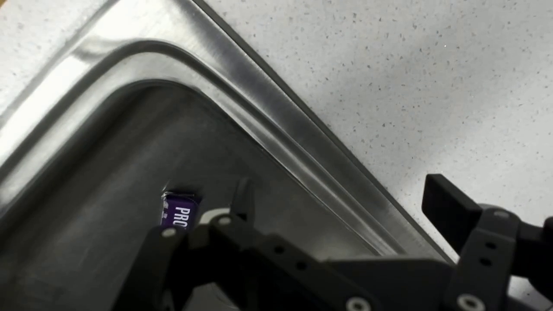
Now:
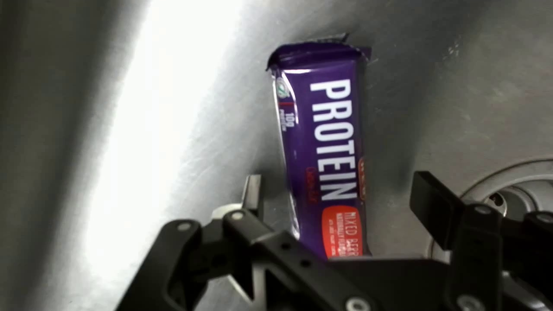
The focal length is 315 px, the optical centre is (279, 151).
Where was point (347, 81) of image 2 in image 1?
[189, 209]
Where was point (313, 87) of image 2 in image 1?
[176, 208]
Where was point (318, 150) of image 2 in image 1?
hidden
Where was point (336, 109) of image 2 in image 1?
[182, 217]
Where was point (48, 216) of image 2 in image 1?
[44, 225]
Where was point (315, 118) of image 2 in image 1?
[174, 217]
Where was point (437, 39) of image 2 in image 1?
[227, 198]
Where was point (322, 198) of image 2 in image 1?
hidden
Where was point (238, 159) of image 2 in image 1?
[140, 220]
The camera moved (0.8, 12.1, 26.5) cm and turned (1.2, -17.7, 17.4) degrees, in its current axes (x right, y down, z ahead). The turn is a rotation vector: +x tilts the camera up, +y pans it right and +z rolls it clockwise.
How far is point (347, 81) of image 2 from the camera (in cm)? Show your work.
Match in image 1: (189, 209)
Lens distortion: small
Corrected for the turn = (189, 209) rotated by (-1.2, 17.7, -17.4) degrees = (309, 223)
Parallax in y = 223 − 81 = 142 px
Pixels from centre = 223 − 151 = 72 px
Depth = (focal length × move down − pixels from centre × move ahead) / parallax = (315 × 12.1 − 72 × 26.5) / 142 = (3811.5 − 1908) / 142 = 1903.5 / 142 = 13.4 cm
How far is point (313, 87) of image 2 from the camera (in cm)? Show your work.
Match in image 1: (176, 208)
Lens distortion: small
Corrected for the turn = (176, 208) rotated by (-1.2, 17.7, -17.4) degrees = (297, 225)
Parallax in y = 225 − 87 = 138 px
Pixels from centre = 225 − 151 = 74 px
Depth = (focal length × move down − pixels from centre × move ahead) / parallax = (315 × 12.1 − 74 × 26.5) / 138 = (3811.5 − 1961) / 138 = 1850.5 / 138 = 13.4 cm
